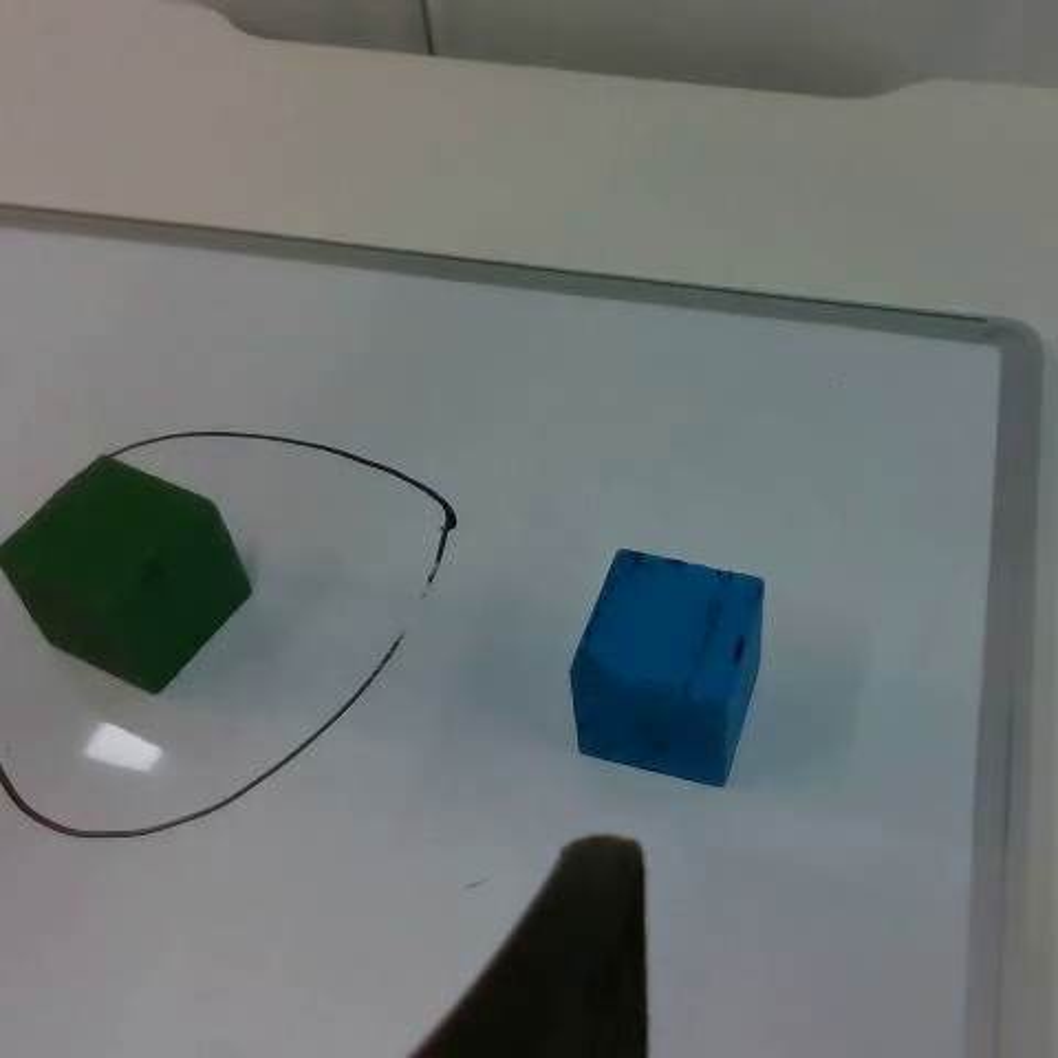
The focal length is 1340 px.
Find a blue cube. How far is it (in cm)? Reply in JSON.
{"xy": [666, 668], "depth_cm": 39.2}
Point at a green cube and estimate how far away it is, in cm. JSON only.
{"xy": [131, 569], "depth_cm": 41.8}
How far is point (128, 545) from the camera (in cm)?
42.4
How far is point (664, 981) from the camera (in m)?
0.383
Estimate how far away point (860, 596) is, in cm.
47.2
